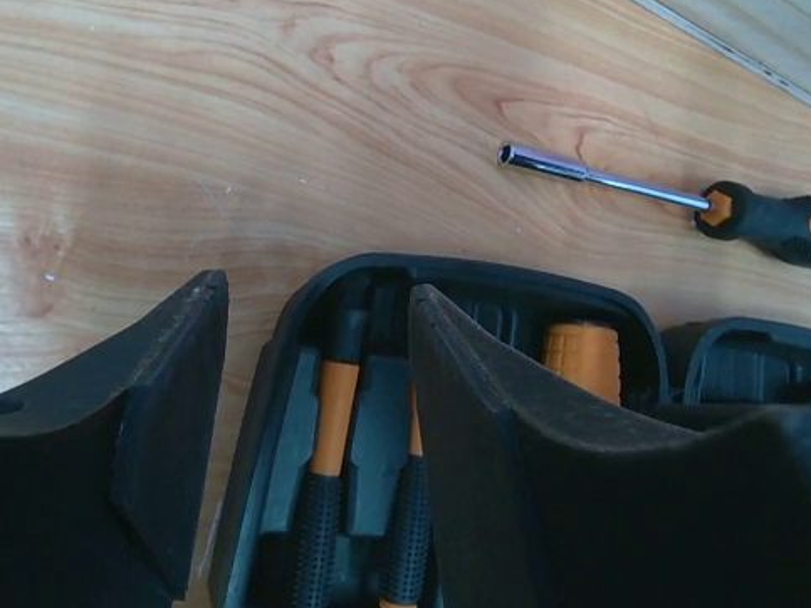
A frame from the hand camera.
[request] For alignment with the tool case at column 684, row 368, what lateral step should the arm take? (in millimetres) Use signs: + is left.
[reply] -129
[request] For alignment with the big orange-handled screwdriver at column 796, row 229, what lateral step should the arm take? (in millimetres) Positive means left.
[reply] -198
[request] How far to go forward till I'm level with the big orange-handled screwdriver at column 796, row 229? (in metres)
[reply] 0.091
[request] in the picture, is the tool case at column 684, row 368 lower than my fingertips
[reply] yes
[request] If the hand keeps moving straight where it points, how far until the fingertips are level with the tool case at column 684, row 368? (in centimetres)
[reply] 2.7
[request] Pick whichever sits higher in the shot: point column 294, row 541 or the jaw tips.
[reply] the jaw tips
